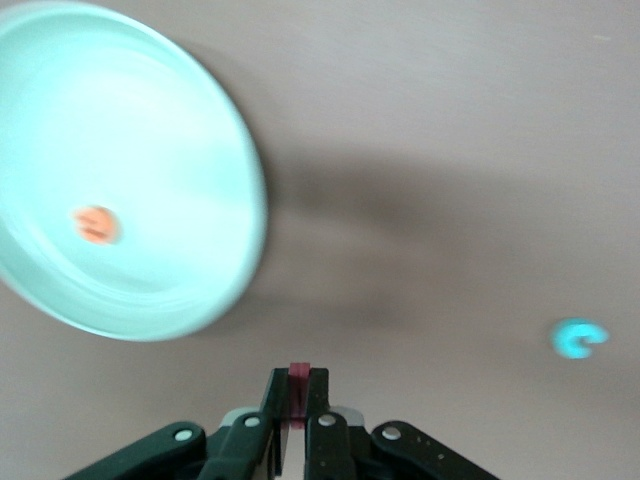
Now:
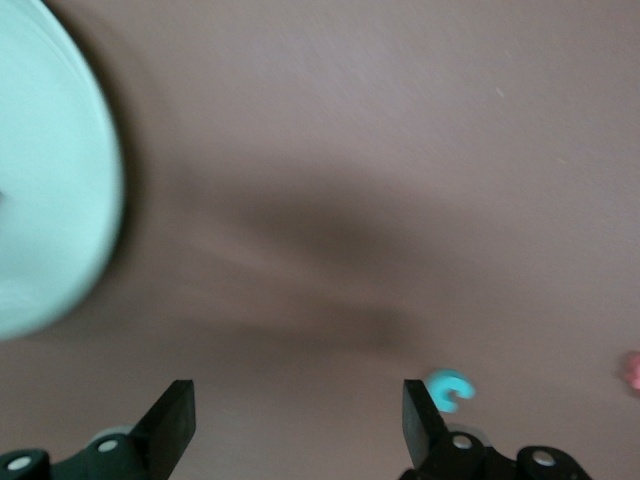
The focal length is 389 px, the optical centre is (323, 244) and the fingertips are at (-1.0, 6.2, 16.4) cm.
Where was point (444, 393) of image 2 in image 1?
[574, 341]
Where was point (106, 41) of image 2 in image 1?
[229, 68]
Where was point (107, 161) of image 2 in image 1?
[248, 172]
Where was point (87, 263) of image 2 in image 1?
[244, 261]
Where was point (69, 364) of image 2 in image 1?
[230, 353]
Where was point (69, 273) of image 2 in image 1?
[229, 271]
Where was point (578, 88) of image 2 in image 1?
out of view
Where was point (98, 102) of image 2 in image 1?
[237, 123]
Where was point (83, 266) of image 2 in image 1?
[241, 264]
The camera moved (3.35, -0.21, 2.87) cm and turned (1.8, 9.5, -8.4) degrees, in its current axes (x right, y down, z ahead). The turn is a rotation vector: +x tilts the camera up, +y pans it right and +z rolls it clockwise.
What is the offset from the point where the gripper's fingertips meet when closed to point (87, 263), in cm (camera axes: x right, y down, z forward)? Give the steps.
Match in image 1: (244, 261)
Lens distortion: small
With the camera's turn undone = (244, 261) rotated by (-1.8, -9.5, 8.4) degrees = (171, 257)
Disparity in x = 171 - 87 = 84 px
Pixels from centre = 171 - 323 = -152 px
Depth = (focal length · move right - pixels from centre · move ahead) / disparity = (389 · 3.35 - (-152) · 2.87) / 84 = (1303.15 - (-436.24)) / 84 = 1739.39 / 84 = 20.7 cm
Right of the camera = (x - centre x) · depth / focal length = (87 - 323) · 20.7 / 389 = -12.6 cm
Down from the camera = (y - centre y) · depth / focal length = (263 - 244) · 20.7 / 389 = 1.0 cm
From the fingertips = (right, down, depth) - fingertips = (-12.6, 1.0, 20.7) - (-1.0, 6.2, 16.4) = (-11.6, -5.2, 4.3) cm
Would closing now pinch that exact spot? no
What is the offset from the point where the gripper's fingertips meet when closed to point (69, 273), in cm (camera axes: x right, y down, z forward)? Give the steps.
Match in image 1: (229, 271)
Lens distortion: small
With the camera's turn undone = (229, 271) rotated by (-1.8, -9.5, 8.4) degrees = (153, 265)
Disparity in x = 153 - 69 = 84 px
Pixels from centre = 153 - 323 = -170 px
Depth = (focal length · move right - pixels from centre · move ahead) / disparity = (389 · 3.35 - (-170) · 2.87) / 84 = (1303.15 - (-487.9)) / 84 = 1791.05 / 84 = 21.3 cm
Right of the camera ≈ -14.1 cm
Down from the camera ≈ 1.6 cm
From the fingertips = (right, down, depth) - fingertips = (-14.1, 1.6, 21.3) - (-1.0, 6.2, 16.4) = (-13.1, -4.6, 4.9) cm
Would closing now pinch that exact spot? no
